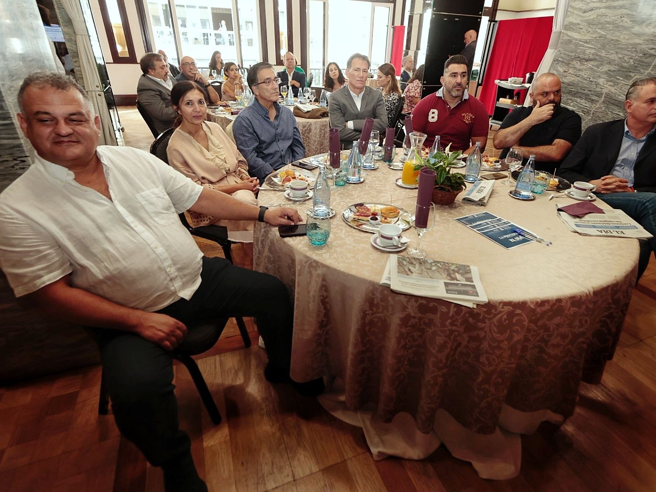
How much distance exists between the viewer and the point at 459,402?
123cm

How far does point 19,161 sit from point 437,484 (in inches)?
78.8

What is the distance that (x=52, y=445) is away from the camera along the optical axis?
1.45 meters

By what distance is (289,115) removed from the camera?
108 inches

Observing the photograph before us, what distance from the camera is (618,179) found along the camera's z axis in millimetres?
1957

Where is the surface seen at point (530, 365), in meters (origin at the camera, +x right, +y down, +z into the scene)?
(0.69, 0.41, 1.14)

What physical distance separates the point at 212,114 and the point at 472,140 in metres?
2.98

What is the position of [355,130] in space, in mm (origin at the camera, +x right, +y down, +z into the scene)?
(279, -1167, 3463)

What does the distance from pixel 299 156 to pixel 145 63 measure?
8.45 feet

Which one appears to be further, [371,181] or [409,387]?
[371,181]

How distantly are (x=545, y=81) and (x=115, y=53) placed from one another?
10226 mm

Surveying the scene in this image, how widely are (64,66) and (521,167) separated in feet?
16.2

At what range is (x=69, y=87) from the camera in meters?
1.15

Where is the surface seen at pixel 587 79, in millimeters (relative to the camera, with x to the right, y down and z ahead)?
(3037, -1946, 3894)

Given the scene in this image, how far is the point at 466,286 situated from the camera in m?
1.03

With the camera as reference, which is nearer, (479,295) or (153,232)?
(479,295)

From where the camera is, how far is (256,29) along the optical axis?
9.41 m

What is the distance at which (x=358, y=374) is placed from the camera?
127 centimetres

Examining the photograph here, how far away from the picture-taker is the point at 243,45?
31.9ft

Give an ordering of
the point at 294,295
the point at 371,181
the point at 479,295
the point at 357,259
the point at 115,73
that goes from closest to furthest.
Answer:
the point at 479,295, the point at 357,259, the point at 294,295, the point at 371,181, the point at 115,73

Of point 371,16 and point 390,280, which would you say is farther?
point 371,16

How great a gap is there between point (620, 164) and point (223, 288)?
103 inches

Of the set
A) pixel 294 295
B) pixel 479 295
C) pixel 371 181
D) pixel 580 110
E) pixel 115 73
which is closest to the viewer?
pixel 479 295
